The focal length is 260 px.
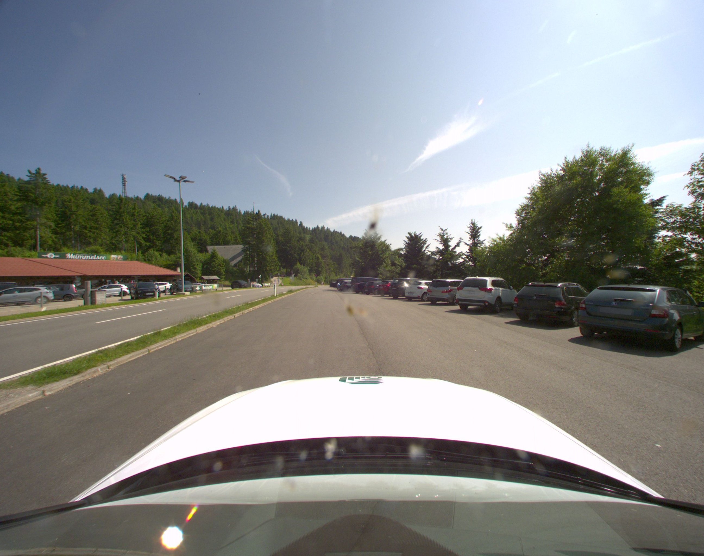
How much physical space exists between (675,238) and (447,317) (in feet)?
43.1

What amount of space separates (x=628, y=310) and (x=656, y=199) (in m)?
14.0

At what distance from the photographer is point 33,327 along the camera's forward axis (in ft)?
29.2

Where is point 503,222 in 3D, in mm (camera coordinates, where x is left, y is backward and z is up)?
(-10813, -19471, 3915)

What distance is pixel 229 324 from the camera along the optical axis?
8959mm

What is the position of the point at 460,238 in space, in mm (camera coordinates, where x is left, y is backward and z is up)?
(-12574, -31910, 4587)

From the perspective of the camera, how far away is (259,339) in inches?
262

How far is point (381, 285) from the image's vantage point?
24.7 meters

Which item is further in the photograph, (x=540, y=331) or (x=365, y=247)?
(x=365, y=247)

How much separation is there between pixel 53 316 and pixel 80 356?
11.1 m

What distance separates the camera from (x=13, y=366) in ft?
15.4

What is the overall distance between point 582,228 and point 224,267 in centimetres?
7445

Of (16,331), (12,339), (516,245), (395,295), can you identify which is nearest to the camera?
(12,339)

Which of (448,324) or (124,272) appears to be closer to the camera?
(448,324)

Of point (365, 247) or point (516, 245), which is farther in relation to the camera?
point (365, 247)

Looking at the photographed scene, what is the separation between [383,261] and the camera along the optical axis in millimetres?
39776

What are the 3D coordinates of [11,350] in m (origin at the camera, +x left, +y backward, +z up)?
(7.64, -5.82, -1.61)

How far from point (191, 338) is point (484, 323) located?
29.0 feet

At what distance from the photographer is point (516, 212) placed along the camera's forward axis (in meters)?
19.0

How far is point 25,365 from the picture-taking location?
4.70 meters

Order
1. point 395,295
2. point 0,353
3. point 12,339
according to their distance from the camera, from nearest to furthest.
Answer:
point 0,353
point 12,339
point 395,295

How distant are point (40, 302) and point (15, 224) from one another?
60833 millimetres

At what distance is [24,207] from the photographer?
57.1 metres
